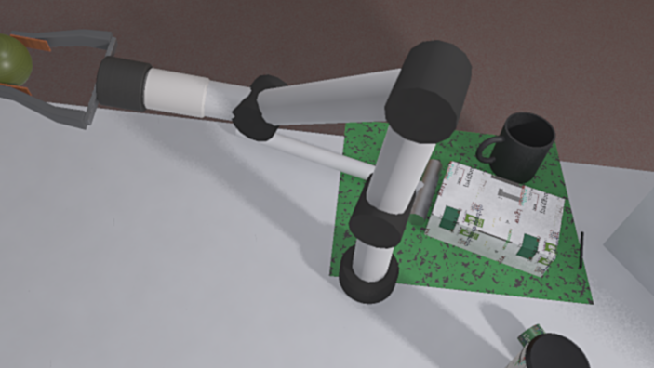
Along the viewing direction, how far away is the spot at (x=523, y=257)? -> 27.3 inches
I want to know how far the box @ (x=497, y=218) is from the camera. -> 27.6 inches
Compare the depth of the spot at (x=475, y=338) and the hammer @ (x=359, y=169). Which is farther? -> the hammer @ (x=359, y=169)
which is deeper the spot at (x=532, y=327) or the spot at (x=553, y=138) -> the spot at (x=553, y=138)
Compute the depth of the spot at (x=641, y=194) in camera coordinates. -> 31.8 inches
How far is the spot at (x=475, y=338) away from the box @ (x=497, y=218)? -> 6.3 inches
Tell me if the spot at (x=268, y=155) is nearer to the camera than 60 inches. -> yes
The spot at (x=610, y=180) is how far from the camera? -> 32.4 inches
